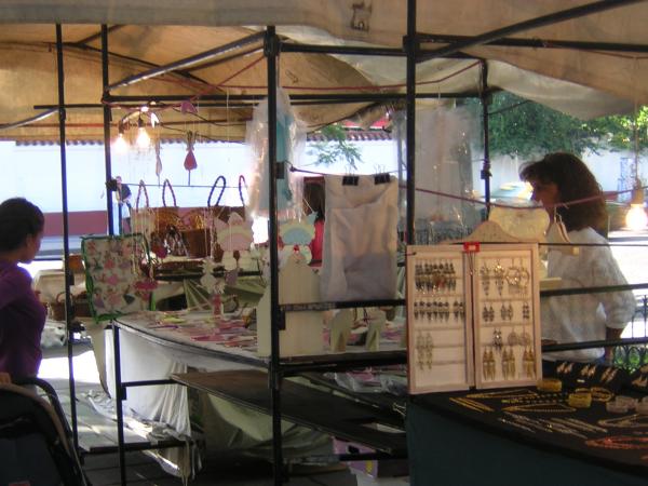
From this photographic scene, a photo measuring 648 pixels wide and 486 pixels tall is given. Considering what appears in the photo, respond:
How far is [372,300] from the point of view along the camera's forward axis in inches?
143

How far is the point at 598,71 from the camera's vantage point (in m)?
3.63

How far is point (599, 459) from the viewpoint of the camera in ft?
7.41

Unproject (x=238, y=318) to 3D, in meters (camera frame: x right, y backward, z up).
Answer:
(-0.49, -5.59, -0.43)

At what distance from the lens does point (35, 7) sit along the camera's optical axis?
111 inches

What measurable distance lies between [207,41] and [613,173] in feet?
41.8

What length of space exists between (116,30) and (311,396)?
3.84 meters

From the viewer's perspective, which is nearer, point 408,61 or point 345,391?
point 408,61

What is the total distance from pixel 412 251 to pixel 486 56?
91cm

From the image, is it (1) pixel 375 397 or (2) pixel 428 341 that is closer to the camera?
(2) pixel 428 341

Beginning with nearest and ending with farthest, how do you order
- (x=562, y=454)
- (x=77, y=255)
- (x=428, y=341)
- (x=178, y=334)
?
(x=562, y=454) → (x=428, y=341) → (x=178, y=334) → (x=77, y=255)

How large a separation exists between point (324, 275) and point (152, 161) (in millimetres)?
4575

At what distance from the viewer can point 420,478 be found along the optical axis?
2.98 metres

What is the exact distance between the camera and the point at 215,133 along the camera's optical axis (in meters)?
8.59

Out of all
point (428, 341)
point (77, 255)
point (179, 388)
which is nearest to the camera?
point (428, 341)

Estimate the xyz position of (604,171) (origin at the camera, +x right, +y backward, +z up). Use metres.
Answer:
(5.34, -18.70, 1.37)

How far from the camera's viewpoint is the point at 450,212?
16.4 feet

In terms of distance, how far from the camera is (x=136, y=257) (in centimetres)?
584

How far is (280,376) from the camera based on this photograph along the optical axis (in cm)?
358

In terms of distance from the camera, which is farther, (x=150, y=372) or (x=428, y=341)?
(x=150, y=372)

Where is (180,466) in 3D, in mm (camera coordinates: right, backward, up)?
(-833, -5711, -1298)

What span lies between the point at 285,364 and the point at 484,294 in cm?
87

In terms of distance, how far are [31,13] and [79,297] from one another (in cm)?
543
